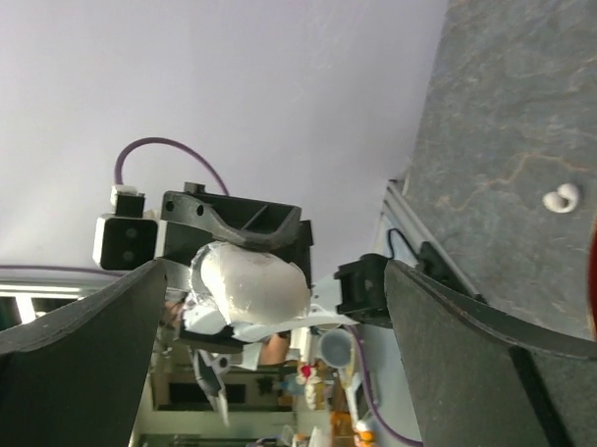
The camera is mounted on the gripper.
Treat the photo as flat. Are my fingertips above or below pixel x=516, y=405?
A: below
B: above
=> B
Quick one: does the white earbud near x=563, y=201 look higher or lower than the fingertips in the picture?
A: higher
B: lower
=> A
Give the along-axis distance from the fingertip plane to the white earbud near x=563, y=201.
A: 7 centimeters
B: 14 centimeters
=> B
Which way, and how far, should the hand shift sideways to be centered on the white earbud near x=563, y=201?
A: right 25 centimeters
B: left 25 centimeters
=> A
